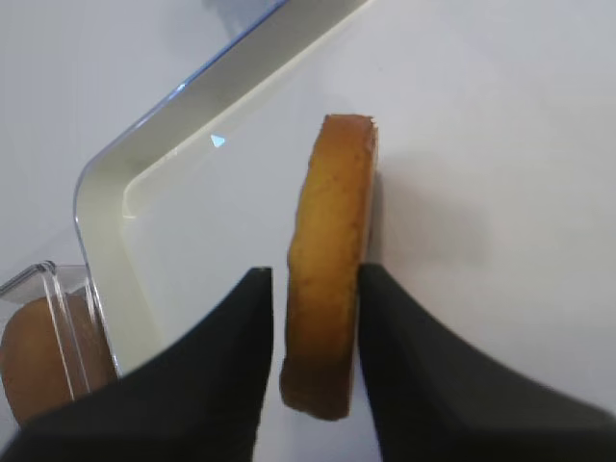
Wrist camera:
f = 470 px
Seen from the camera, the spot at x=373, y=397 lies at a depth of 4 in.
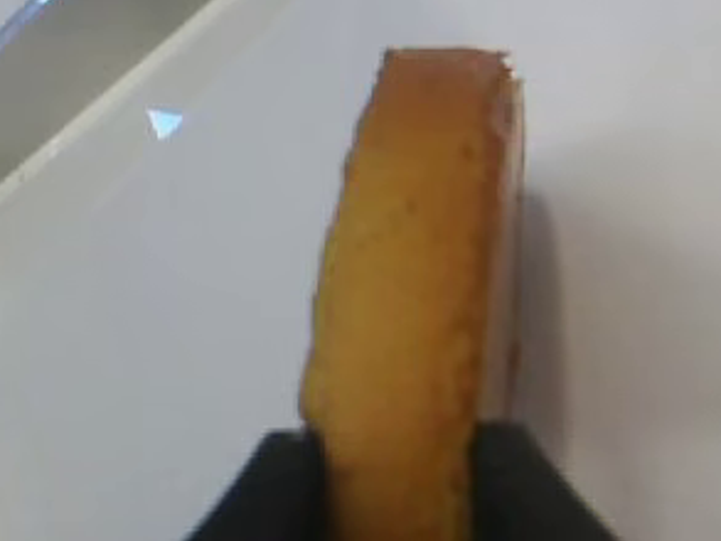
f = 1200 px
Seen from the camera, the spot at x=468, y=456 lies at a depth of 4 in.
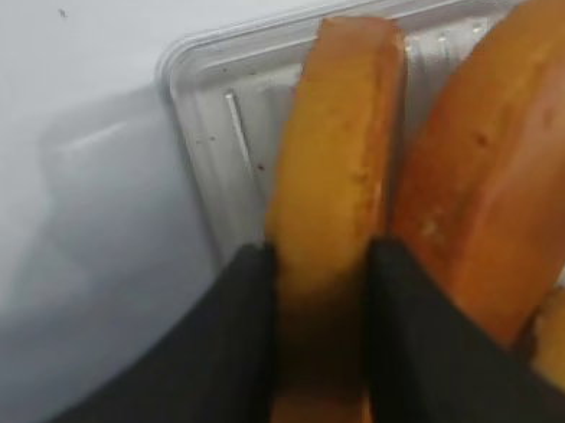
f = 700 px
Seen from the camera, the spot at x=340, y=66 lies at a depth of 5 in.
